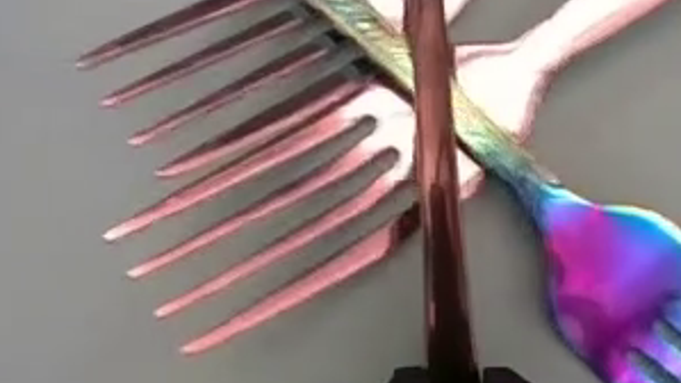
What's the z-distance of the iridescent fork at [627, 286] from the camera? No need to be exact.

10 cm

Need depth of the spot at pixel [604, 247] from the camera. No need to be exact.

11 cm

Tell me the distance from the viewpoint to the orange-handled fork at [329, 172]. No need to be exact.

12 cm

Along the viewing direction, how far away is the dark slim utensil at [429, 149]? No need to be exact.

11 cm

